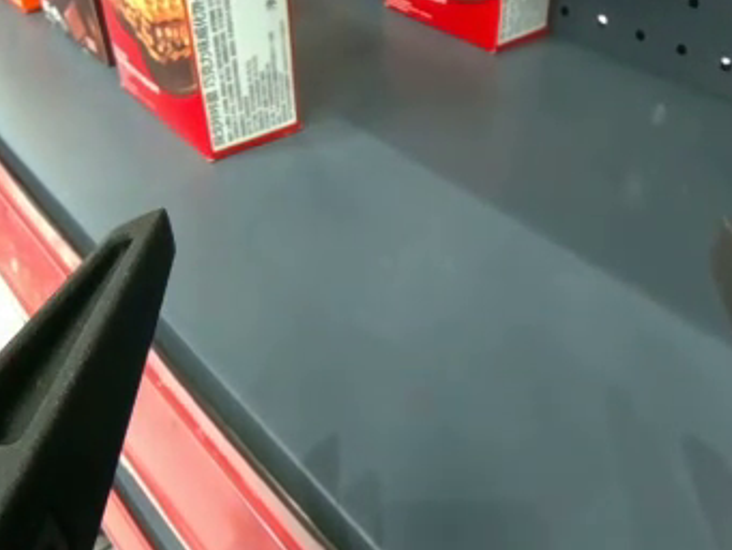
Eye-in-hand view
Compare the depth of the grey shelf at pixel <529, 366> and point <22, 460>. Which is farther?
=> the grey shelf at pixel <529, 366>
What's the range from the camera to point <99, 336>?
=> roughly 9.5cm
What distance separates point <99, 336> from the grey shelf at pixel <529, 366>?
=> roughly 17.3cm
Q: distance between point <254, 67> and point <660, 398>?
=> roughly 21.6cm
